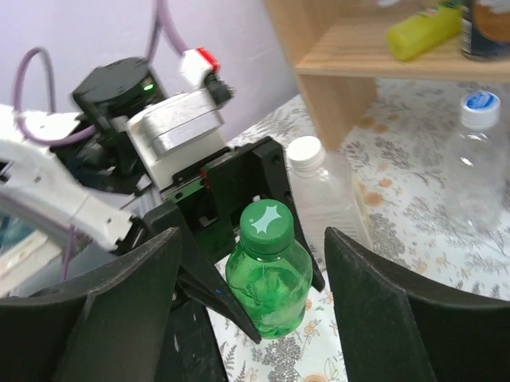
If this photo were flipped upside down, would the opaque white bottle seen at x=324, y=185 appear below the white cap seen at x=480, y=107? no
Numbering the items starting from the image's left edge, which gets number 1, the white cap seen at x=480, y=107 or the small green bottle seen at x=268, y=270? the small green bottle
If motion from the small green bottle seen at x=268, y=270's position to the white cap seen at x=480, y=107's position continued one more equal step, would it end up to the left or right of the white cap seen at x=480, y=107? right
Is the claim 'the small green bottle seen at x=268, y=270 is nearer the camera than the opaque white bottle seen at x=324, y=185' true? yes
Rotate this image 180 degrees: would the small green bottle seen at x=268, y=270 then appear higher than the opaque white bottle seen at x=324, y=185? yes
